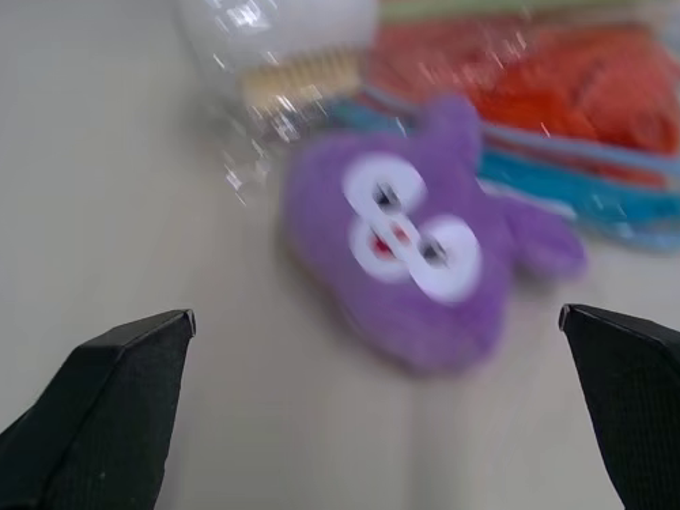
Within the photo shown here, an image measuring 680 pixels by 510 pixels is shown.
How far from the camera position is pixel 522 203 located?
0.599 ft

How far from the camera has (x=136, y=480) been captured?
0.074 meters

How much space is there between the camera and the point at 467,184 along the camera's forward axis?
0.176 metres

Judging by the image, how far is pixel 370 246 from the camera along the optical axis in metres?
0.162

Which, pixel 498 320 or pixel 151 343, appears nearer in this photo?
pixel 151 343

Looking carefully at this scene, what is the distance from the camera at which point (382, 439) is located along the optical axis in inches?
6.47

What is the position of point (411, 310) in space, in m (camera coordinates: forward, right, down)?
(0.158, 0.021, 0.017)

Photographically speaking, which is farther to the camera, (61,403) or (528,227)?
(528,227)

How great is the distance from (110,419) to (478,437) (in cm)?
12.7

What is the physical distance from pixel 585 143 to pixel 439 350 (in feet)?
0.328

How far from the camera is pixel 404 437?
165mm

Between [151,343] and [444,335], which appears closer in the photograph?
[151,343]

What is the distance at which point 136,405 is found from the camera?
0.076m

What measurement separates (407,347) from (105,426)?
10.8cm

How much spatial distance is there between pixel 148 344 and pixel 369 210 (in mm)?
96

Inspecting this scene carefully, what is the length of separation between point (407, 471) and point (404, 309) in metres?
0.049

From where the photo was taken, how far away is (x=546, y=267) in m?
0.179

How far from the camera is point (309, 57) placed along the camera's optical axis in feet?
0.646

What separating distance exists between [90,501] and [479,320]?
0.122 metres

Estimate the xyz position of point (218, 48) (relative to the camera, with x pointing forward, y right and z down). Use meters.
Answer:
(0.186, -0.041, -0.070)

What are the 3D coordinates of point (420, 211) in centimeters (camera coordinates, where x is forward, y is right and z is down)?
(16.7, 2.5, -1.3)
